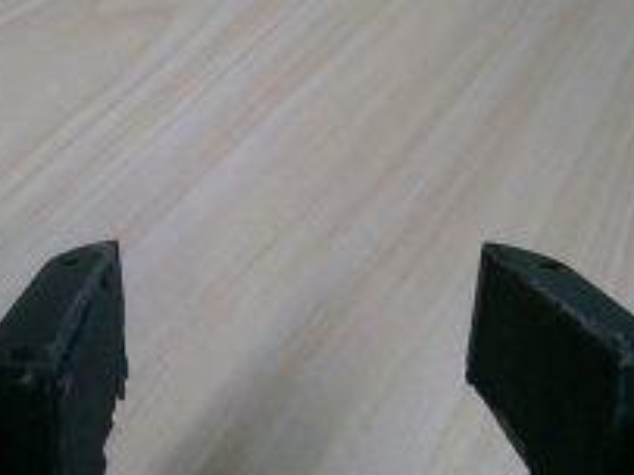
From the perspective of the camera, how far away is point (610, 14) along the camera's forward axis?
11.21 inches

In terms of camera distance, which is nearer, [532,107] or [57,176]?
[57,176]

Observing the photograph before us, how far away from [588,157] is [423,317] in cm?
9.3

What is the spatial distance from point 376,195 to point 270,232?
35 millimetres

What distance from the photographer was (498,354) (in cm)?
9.5

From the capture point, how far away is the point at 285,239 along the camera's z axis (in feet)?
0.575

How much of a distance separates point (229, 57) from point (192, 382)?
0.107 metres

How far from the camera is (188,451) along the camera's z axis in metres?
0.138

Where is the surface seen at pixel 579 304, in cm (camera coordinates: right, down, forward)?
(3.0, 0.8, 8.2)

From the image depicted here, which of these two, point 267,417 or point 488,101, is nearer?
point 267,417

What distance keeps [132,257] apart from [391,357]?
0.218ft

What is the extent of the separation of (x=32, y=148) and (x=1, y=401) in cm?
11.7

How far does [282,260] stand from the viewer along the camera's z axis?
171 mm

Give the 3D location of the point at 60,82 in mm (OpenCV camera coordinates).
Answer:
(-71, -43, 182)

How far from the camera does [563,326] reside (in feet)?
0.267

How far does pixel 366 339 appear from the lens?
16.6cm

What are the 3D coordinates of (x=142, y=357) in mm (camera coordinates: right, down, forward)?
(-39, 27, 146)

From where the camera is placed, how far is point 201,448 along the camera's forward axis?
139 millimetres

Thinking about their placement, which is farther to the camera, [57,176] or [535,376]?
[57,176]

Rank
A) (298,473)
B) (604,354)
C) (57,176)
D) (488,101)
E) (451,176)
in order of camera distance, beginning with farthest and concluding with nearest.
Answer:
(488,101), (451,176), (57,176), (298,473), (604,354)

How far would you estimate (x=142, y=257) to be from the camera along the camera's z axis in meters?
0.160

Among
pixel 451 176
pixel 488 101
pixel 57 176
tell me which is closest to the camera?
pixel 57 176

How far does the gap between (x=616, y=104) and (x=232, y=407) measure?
18.1 cm
